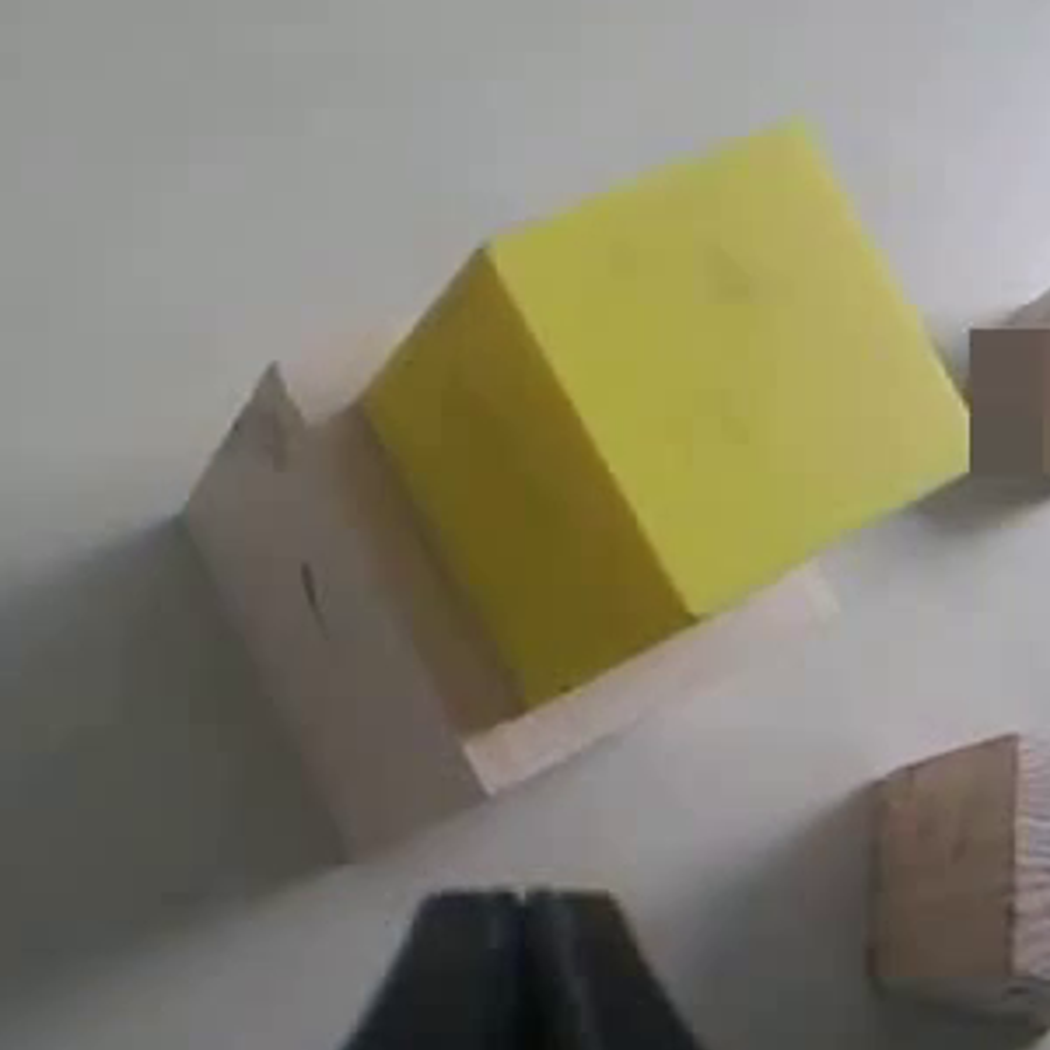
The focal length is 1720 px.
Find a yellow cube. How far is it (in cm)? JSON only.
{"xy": [677, 379], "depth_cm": 24.0}
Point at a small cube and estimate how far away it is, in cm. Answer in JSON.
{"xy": [1041, 894], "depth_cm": 34.6}
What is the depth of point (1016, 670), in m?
0.42
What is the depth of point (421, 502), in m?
0.28
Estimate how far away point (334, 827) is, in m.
0.34
